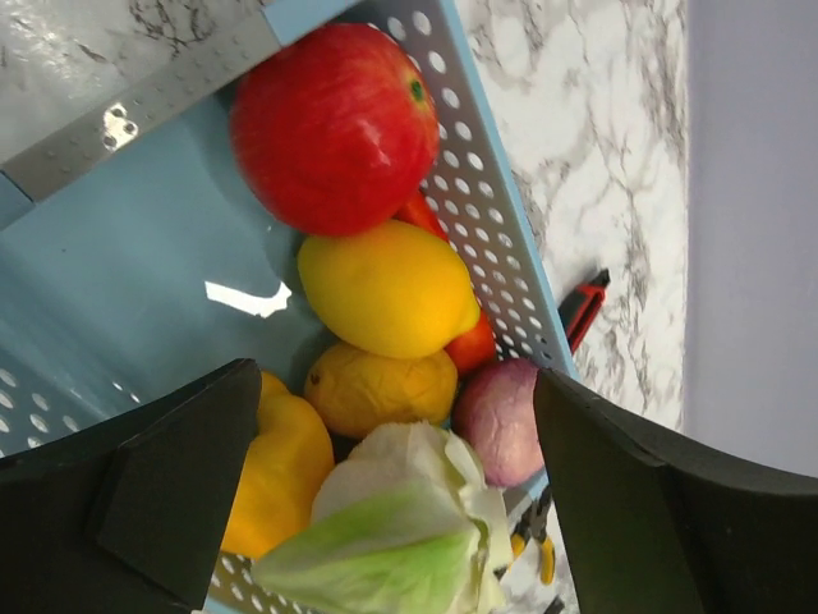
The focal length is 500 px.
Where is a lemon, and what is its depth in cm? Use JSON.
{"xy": [385, 288], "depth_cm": 21.7}
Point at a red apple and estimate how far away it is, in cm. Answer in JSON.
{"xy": [335, 128], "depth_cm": 16.9}
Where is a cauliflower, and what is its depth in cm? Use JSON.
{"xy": [398, 525], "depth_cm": 18.3}
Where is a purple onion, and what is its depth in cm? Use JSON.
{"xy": [501, 420], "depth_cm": 27.3}
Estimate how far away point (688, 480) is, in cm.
6.5
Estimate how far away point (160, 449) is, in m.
0.093
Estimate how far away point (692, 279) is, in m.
0.534
